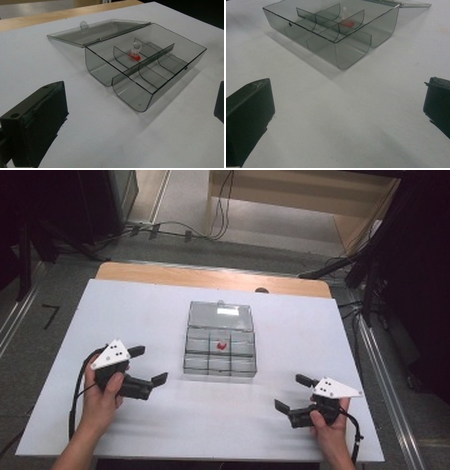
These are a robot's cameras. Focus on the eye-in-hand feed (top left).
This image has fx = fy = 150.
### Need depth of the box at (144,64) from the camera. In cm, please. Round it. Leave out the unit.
26

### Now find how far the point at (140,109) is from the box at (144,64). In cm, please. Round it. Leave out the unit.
9

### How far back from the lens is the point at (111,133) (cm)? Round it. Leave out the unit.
18

